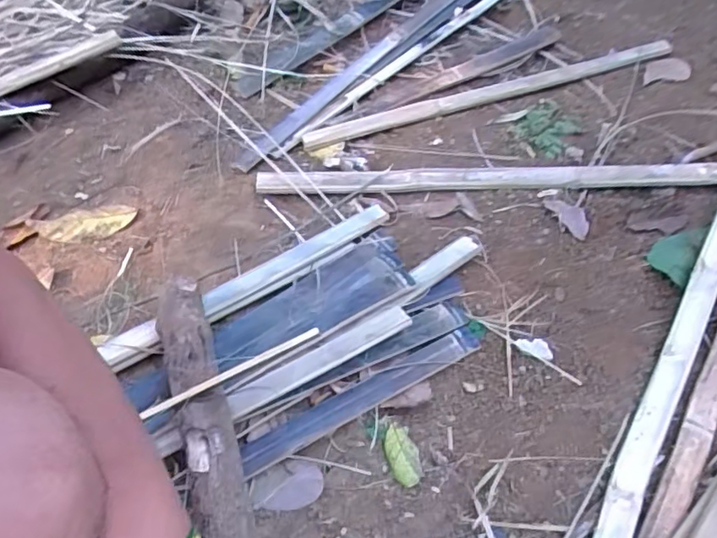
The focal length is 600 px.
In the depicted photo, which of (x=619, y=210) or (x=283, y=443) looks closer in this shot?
(x=283, y=443)

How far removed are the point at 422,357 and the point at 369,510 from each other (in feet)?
0.550

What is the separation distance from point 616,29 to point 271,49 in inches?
23.86

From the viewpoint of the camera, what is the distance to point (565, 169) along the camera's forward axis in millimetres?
820

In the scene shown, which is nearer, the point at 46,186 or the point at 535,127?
the point at 46,186

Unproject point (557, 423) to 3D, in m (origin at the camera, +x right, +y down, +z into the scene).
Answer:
(0.208, 0.161, 0.625)

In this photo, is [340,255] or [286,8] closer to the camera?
[340,255]

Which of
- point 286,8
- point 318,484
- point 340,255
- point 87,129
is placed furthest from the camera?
point 286,8

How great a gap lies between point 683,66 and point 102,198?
916 millimetres

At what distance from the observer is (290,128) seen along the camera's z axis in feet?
2.837

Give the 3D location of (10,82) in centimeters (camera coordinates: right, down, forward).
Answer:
(-46.1, -24.7, 79.4)

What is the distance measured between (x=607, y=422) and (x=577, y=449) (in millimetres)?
45

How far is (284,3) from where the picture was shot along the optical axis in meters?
1.001

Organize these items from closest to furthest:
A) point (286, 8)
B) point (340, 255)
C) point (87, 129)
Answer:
1. point (340, 255)
2. point (87, 129)
3. point (286, 8)

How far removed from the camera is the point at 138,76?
0.897m

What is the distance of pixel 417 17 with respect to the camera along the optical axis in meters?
1.020

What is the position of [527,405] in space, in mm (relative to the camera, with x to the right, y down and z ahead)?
(179, 145, 636)

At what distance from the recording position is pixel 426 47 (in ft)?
3.206

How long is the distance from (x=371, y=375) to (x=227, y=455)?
19.1 cm

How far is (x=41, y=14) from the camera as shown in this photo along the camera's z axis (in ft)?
3.017

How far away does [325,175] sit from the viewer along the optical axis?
795 mm

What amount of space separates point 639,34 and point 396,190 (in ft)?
2.024

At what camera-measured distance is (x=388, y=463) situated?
595 millimetres
